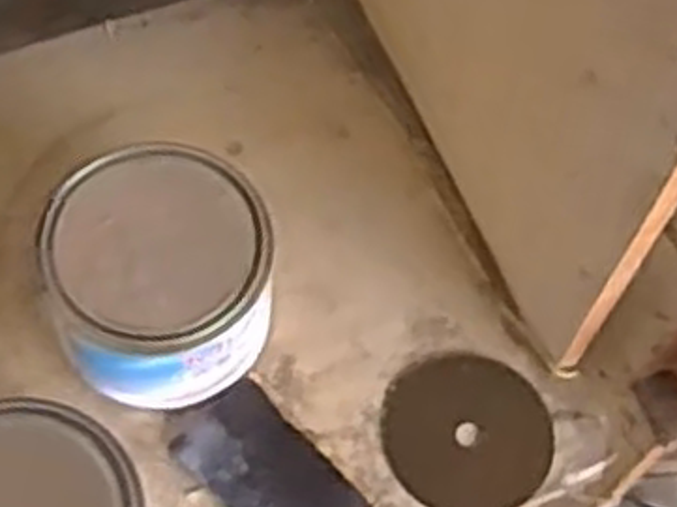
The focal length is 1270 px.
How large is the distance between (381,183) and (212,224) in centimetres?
16.4

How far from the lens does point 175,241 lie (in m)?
0.723

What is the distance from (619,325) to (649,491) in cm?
60.6

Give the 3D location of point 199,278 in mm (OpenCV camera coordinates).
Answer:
(-78, 14, 715)

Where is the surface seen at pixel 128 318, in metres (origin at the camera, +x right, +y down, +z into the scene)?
(-0.116, 0.036, 0.701)

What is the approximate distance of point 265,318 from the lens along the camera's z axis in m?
0.805

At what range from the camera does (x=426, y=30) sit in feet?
2.712

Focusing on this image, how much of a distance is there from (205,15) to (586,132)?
347mm

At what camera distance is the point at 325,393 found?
0.784 meters

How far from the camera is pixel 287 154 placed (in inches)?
33.83

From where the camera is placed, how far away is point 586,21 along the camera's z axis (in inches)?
23.96

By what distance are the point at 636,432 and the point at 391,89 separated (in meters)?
0.285

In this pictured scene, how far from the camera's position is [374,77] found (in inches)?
34.92

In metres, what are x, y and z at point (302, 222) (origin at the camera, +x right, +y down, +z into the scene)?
(-0.024, -0.020, 0.840)

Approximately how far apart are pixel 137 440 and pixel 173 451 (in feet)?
0.074

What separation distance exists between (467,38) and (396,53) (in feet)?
0.377

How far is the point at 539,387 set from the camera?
79.9cm

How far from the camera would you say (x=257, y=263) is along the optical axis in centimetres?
72.2
